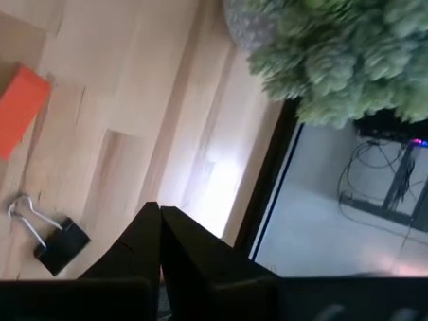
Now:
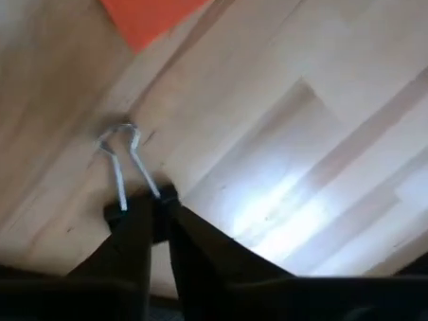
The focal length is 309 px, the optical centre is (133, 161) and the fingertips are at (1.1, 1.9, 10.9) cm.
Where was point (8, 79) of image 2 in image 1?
out of view
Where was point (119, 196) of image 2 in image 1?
[39, 240]
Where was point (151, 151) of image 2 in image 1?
[45, 205]
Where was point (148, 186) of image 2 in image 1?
[53, 226]
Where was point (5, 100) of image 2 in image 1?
out of view
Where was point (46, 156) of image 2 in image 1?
out of view
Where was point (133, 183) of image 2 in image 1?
[43, 228]
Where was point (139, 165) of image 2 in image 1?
[41, 216]
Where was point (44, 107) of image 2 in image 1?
out of view
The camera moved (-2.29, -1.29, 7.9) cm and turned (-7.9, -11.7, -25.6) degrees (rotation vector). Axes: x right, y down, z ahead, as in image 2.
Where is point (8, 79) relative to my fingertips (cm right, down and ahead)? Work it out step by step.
In image 1: out of view, so can't triangulate
Estimated depth ≈ 9.0 cm
Right of the camera = (x - centre x) * depth / focal length = (8 - 133) * 9.0 / 309 = -3.6 cm
Down from the camera = (y - centre y) * depth / focal length = (79 - 161) * 9.0 / 309 = -2.4 cm
From the fingertips = (right, down, depth) - fingertips = (-3.6, -2.4, 9.0) - (1.1, 1.9, 10.9) = (-4.7, -4.3, -1.9) cm
Would the fingertips close on that exact spot? no
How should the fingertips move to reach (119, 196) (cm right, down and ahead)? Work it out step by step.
In image 1: (39, 240)
Lens distortion: small
Corrected for the turn = (39, 240) rotated by (7.9, 11.7, 25.6) degrees = (90, 163)
Parallax in y = 163 - 196 = -33 px
Pixels from centre = 163 - 161 = 2 px
Depth = (focal length * move down - pixels from centre * move ahead) / parallax = (309 * (-1.29) - 2 * 7.9) / (-33) = (-398.61 - 15.8) / (-33) = -414.41 / (-33) = 12.6 cm
Right of the camera = (x - centre x) * depth / focal length = (119 - 133) * 12.6 / 309 = -0.6 cm
Down from the camera = (y - centre y) * depth / focal length = (196 - 161) * 12.6 / 309 = 1.4 cm
From the fingertips = (right, down, depth) - fingertips = (-0.6, 1.4, 12.6) - (1.1, 1.9, 10.9) = (-1.7, -0.5, 1.7) cm
Would the fingertips close on that exact spot? no
